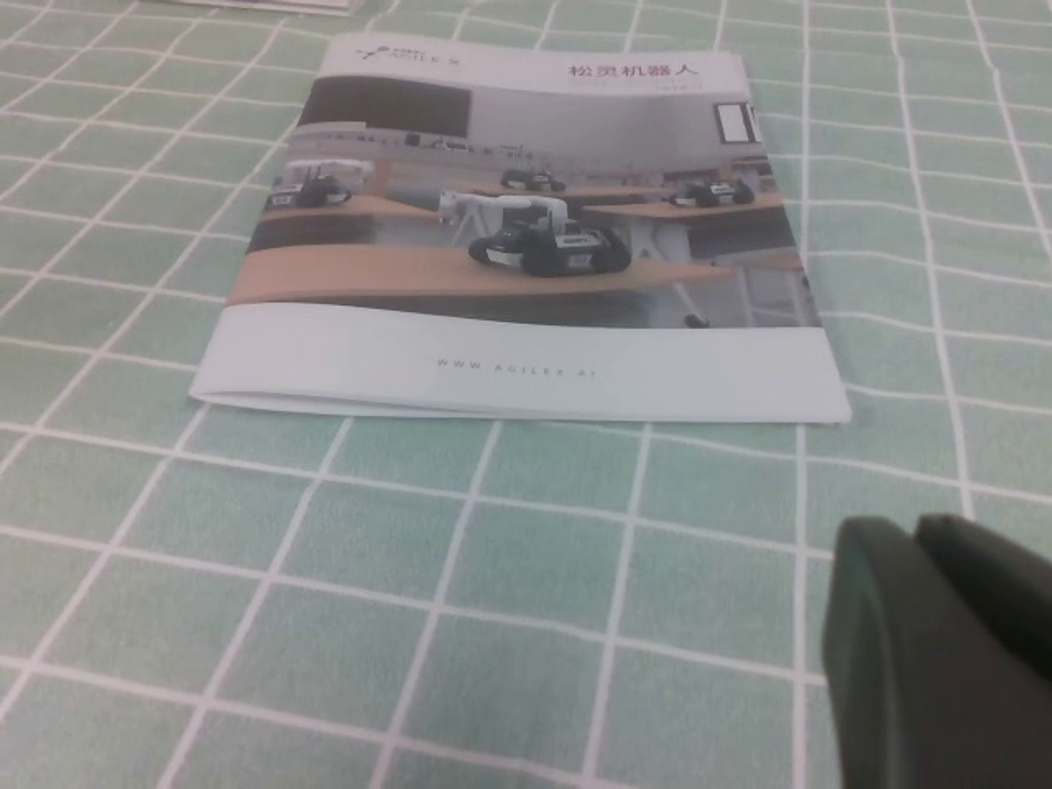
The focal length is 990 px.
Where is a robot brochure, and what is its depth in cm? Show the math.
Pixel: (513, 234)
Endpoints: (259, 222), (793, 233)
Size in the image = sqrt((793 - 259)^2 + (233 - 222)^2) = 534 px
True size: about 20.9 cm
Distance from the camera = focal length * true size / size in the image = 990 * 20.9 / 534 = 38.7 cm
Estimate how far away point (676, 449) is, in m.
0.308
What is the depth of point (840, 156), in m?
0.442
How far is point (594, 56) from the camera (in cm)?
51.7
